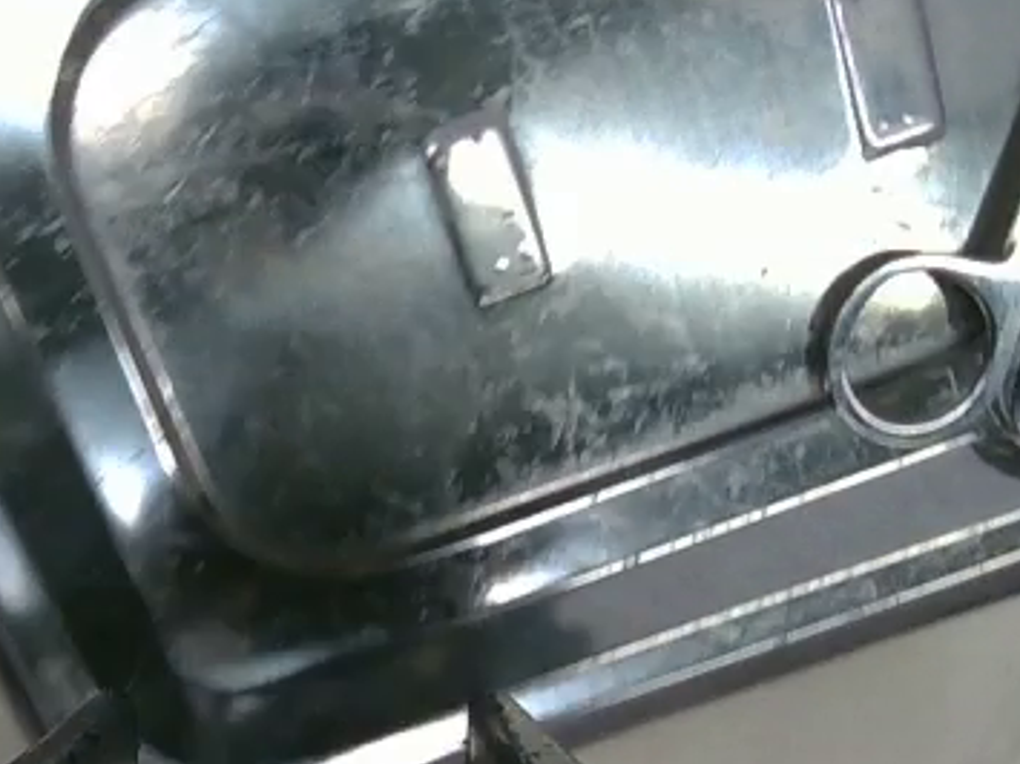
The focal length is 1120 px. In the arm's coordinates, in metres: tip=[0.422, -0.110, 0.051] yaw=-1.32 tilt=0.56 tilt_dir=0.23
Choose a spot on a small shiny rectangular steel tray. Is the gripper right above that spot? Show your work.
Small shiny rectangular steel tray: at (320, 228)
Spot straight below the gripper: (309, 615)
Error right in the image ≈ 0.002 m
Error up in the image ≈ 0.060 m
Image right, in the arm's axes = (cos(yaw), sin(yaw)) = (cos(-1.32), sin(-1.32)) = (0.248, -0.969)
Image up, in the arm's axes = (-sin(yaw), cos(yaw)) = (0.969, 0.248)
Move = error right · image right + error up · image up = 0.002 · (0.248, -0.969) + 0.060 · (0.969, 0.248) = (0.059, 0.013) m
Goal = tip + move = (0.422, -0.110) + (0.059, 0.013) = (0.481, -0.097) m
Distance to move = √(0.059² + 0.013²) = 0.060 m
Lined up (within 0.02 m)? 0.060 ≥ 0.02, so no
